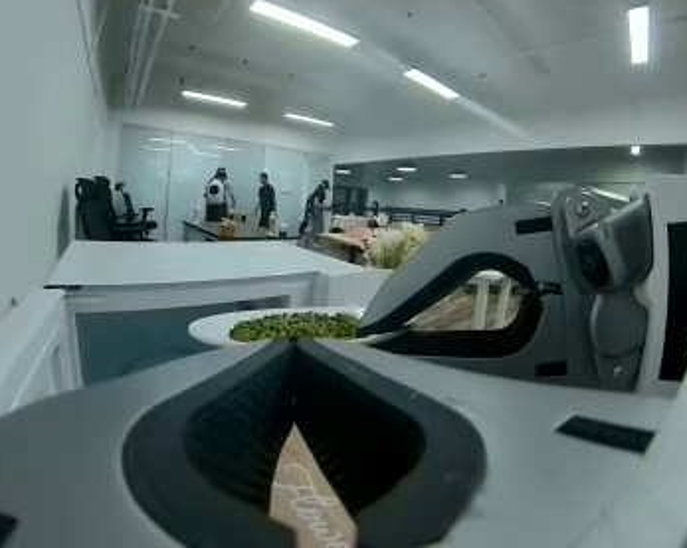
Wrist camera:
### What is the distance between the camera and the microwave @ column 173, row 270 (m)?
0.354 metres

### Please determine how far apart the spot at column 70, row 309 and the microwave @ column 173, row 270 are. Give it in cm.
13.8 centimetres

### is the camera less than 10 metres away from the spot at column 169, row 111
yep

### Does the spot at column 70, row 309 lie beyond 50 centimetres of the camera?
nope

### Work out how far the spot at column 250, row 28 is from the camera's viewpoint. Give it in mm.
3068 millimetres

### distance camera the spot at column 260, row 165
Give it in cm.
492.4 centimetres

